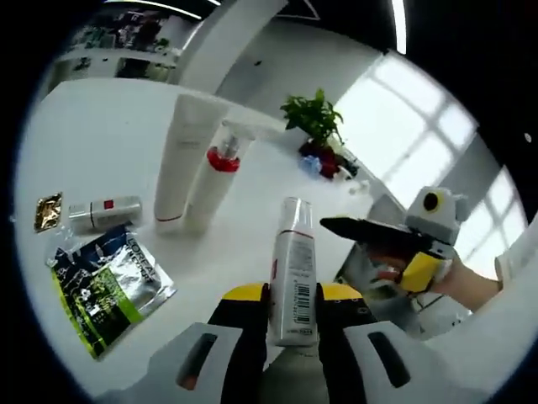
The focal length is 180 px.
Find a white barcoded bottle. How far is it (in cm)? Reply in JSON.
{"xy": [293, 273], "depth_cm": 11.1}
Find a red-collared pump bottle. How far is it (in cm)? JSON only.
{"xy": [216, 175], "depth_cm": 19.3}
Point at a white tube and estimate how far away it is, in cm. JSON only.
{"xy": [183, 160], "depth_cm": 15.4}
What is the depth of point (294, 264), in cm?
11.6
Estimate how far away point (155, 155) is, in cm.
29.3
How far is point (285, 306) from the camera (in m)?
0.089
